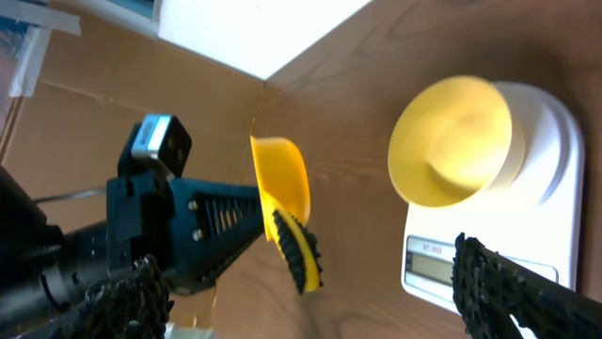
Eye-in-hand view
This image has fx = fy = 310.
Operator: Which horizontal direction in the frame should the gripper slide to get away from the white scale at pixel (521,217)?
Robot: left
Operator: Looking at the picture, is the white scale at pixel (521,217) down or up from the pale-yellow bowl at pixel (456,147)? Just say which.
Robot: down
Operator: Will moving the gripper forward by 0.2 metres overshoot the white scale at pixel (521,217) at the fingertips? (Y/N)
Robot: Y
Operator: Would the pale-yellow bowl at pixel (456,147) have to shift to the right or to the left to be centred horizontally in the shot?
Robot: left
